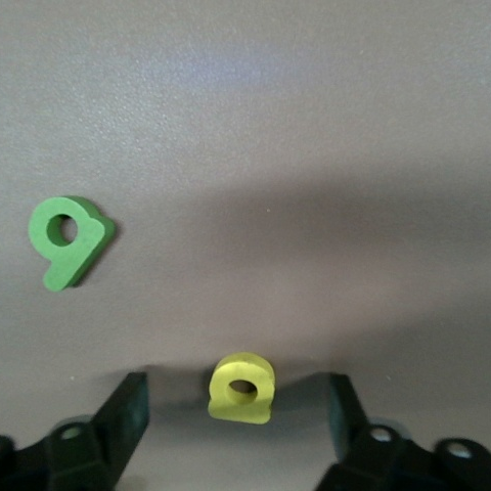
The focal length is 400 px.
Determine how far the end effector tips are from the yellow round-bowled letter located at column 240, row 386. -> 11 mm.
